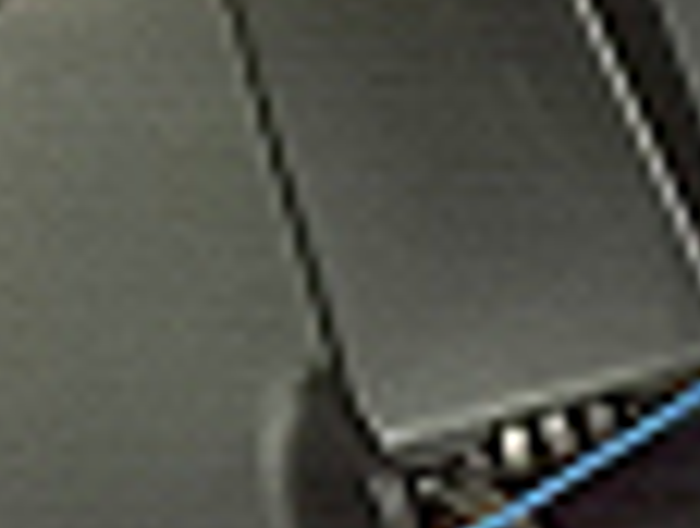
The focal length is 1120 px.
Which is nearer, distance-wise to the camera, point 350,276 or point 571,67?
point 350,276

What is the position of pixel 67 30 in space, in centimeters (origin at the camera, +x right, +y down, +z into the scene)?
(-11.0, -9.1, 42.6)

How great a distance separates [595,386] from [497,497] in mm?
108

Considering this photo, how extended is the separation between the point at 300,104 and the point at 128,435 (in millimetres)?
165

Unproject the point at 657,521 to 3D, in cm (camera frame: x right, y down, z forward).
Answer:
(8.9, 7.5, 33.6)

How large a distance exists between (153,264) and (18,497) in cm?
9.6

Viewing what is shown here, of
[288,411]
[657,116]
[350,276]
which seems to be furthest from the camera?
[657,116]

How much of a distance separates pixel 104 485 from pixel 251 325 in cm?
7.8

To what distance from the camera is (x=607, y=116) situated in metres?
0.52

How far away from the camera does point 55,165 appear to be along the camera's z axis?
414 mm

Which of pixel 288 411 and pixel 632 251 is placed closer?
pixel 288 411

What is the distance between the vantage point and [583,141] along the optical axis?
50.9cm

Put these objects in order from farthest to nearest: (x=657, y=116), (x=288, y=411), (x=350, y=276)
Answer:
1. (x=657, y=116)
2. (x=350, y=276)
3. (x=288, y=411)

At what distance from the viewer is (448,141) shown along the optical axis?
0.49 m

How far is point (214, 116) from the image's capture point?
1.418ft

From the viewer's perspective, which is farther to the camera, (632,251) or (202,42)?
(632,251)

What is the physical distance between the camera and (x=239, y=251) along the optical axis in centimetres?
42.2

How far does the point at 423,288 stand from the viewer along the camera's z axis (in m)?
0.47

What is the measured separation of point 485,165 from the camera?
494 mm

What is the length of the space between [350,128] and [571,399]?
0.15 m

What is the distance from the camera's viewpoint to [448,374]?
1.499 ft

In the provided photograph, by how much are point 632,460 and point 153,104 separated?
8.55 inches

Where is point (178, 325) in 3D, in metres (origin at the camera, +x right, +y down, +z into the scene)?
(-0.064, 0.023, 0.411)
